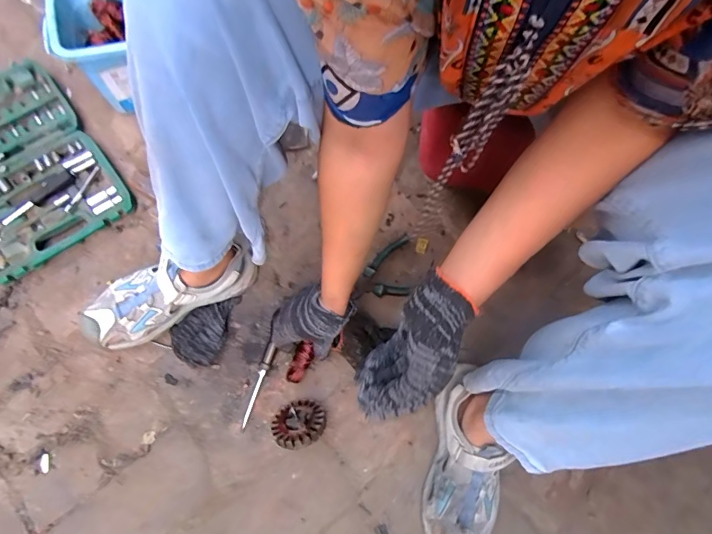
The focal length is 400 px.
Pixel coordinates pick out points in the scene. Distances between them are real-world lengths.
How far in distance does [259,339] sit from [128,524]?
0.310 m

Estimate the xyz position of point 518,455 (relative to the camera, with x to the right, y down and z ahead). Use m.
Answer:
(0.193, 0.227, 0.483)

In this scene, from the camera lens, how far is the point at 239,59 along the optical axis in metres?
0.294

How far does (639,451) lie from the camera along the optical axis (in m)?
0.348

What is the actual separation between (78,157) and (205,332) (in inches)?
15.69

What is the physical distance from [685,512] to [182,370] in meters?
0.799

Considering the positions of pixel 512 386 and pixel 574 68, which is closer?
pixel 574 68

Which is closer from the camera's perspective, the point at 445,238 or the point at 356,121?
the point at 356,121

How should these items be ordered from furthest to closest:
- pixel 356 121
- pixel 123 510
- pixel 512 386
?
1. pixel 123 510
2. pixel 512 386
3. pixel 356 121

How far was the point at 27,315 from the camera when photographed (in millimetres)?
643

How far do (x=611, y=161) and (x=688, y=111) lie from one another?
5.9 centimetres

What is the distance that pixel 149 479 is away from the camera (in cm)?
57.1

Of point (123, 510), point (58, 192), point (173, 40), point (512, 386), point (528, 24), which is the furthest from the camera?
point (58, 192)

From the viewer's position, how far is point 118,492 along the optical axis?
0.561 metres

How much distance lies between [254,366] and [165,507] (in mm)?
229

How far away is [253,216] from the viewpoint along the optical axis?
46.9cm

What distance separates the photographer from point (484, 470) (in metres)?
0.526

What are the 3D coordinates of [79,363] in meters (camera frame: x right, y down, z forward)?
(-0.438, 0.153, 0.620)

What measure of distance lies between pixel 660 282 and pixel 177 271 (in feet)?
1.743

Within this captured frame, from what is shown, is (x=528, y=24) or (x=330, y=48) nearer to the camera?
(x=528, y=24)

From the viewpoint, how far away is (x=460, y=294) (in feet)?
1.249

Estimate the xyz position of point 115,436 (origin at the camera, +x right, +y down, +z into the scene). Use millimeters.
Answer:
(-367, 259, 595)

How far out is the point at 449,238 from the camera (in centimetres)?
75.4
